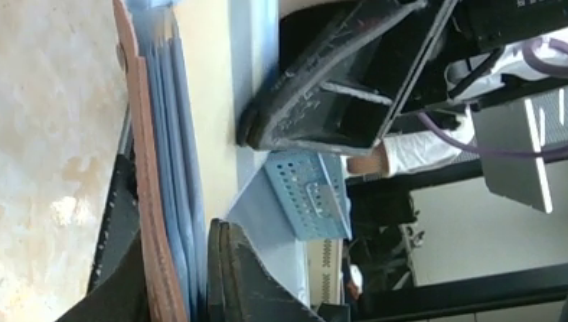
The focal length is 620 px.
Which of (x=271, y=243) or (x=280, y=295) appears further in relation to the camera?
(x=271, y=243)

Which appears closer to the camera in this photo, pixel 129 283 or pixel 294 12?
pixel 129 283

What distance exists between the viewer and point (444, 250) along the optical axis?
5516mm

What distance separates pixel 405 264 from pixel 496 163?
456.9cm

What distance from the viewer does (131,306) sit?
93 mm

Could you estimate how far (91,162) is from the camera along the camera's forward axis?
15.96 inches

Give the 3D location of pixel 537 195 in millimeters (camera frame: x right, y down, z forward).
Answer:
(421, 58, 1122)

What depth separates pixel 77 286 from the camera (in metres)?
0.356

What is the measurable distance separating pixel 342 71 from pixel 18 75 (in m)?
0.202

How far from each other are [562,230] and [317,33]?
5478 millimetres

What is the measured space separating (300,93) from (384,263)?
576.2 cm

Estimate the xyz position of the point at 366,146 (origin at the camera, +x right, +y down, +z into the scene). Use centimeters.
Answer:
(3.2, -0.6, 25.9)

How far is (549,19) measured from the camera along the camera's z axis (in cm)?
31.0

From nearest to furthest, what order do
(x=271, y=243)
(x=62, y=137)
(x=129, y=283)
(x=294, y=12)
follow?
(x=129, y=283) → (x=294, y=12) → (x=62, y=137) → (x=271, y=243)

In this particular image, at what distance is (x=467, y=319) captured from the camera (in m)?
4.752

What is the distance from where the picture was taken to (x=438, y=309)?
4.853 metres

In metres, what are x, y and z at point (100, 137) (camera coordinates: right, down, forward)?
(-0.130, -0.016, 0.426)

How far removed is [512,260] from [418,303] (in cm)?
86.1

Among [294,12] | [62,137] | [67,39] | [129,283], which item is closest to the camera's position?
[129,283]

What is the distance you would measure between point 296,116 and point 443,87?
0.587 feet

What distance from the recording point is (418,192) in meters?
5.991

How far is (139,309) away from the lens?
0.092 meters

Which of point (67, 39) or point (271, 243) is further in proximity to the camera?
point (271, 243)
